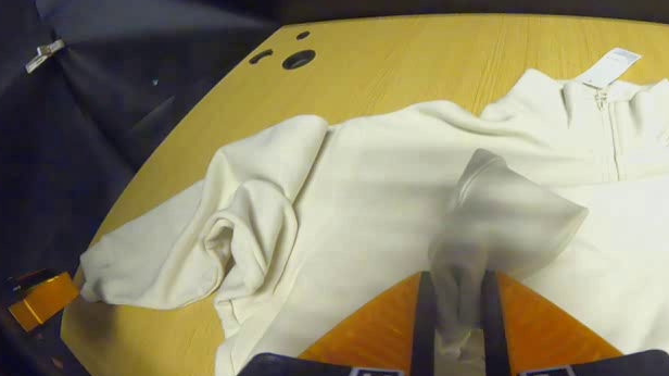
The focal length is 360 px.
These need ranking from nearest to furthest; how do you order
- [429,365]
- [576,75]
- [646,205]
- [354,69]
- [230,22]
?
[429,365], [646,205], [576,75], [354,69], [230,22]

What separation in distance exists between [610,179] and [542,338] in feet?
0.666

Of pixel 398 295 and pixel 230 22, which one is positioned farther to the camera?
pixel 230 22

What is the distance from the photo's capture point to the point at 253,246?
0.821ft

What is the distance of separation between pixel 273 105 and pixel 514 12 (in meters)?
0.389

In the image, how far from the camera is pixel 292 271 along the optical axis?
275 mm

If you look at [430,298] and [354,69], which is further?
[354,69]

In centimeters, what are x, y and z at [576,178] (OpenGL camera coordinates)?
(18.3, 0.2, -22.2)

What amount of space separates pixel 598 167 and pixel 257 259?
0.275 m

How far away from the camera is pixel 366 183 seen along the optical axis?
30.9 cm

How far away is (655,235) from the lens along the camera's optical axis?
6.46 inches

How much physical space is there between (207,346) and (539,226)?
283 mm

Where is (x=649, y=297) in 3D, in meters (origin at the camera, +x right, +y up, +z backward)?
(0.181, -0.092, -0.142)

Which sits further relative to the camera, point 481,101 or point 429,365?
point 481,101

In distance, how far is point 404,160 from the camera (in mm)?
307

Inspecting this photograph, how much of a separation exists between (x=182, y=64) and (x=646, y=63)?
2.470 ft

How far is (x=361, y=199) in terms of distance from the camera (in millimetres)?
300

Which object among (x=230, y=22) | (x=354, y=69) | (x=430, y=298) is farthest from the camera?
(x=230, y=22)

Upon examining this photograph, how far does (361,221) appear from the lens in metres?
0.284

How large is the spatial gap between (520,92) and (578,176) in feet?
0.421

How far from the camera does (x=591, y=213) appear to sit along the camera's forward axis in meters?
0.199

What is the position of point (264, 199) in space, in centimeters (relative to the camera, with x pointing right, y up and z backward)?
(-6.0, -1.2, -29.3)

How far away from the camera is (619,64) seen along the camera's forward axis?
0.282 metres
